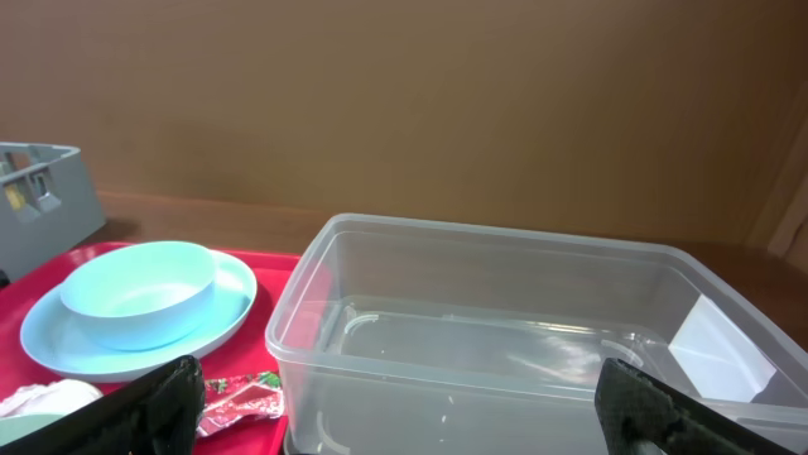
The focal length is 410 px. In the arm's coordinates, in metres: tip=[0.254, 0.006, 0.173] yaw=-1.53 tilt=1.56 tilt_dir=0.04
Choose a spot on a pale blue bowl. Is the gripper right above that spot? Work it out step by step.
Pale blue bowl: pixel (135, 296)
Spot straight below the gripper: below the image
Error right in the image ≈ -0.248 m
Error up in the image ≈ 0.257 m
Image right, in the arm's axes = (cos(yaw), sin(yaw)) = (cos(-1.53), sin(-1.53)) = (0.041, -0.999)
Image up, in the arm's axes = (-sin(yaw), cos(yaw)) = (0.999, 0.041)
Move = error right × image right + error up × image up = -0.248 × (0.041, -0.999) + 0.257 × (0.999, 0.041) = (0.247, 0.258) m
Goal = tip + move = (0.254, 0.006) + (0.247, 0.258) = (0.501, 0.264) m
Distance to move = √(0.247² + 0.258²) = 0.357 m
Lined up (within 0.02 m)? 0.357 ≥ 0.02, so no
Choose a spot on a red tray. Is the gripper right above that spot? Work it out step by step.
Red tray: pixel (243, 358)
Spot straight below the gripper: below the image
Error right in the image ≈ -0.118 m
Error up in the image ≈ 0.186 m
Image right, in the arm's axes = (cos(yaw), sin(yaw)) = (cos(-1.53), sin(-1.53)) = (0.041, -0.999)
Image up, in the arm's axes = (-sin(yaw), cos(yaw)) = (0.999, 0.041)
Move = error right × image right + error up × image up = -0.118 × (0.041, -0.999) + 0.186 × (0.999, 0.041) = (0.181, 0.126) m
Goal = tip + move = (0.254, 0.006) + (0.181, 0.126) = (0.435, 0.132) m
Distance to move = √(0.181² + 0.126²) = 0.221 m
Lined up (within 0.02 m)? 0.221 ≥ 0.02, so no
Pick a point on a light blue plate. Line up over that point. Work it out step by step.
Light blue plate: pixel (59, 348)
Spot straight below the gripper: below the image
Error right in the image ≈ -0.262 m
Error up in the image ≈ 0.180 m
Image right, in the arm's axes = (cos(yaw), sin(yaw)) = (cos(-1.53), sin(-1.53)) = (0.041, -0.999)
Image up, in the arm's axes = (-sin(yaw), cos(yaw)) = (0.999, 0.041)
Move = error right × image right + error up × image up = -0.262 × (0.041, -0.999) + 0.180 × (0.999, 0.041) = (0.169, 0.269) m
Goal = tip + move = (0.254, 0.006) + (0.169, 0.269) = (0.423, 0.275) m
Distance to move = √(0.169² + 0.269²) = 0.318 m
Lined up to begin with (within 0.02 m)? 0.318 ≥ 0.02, so no
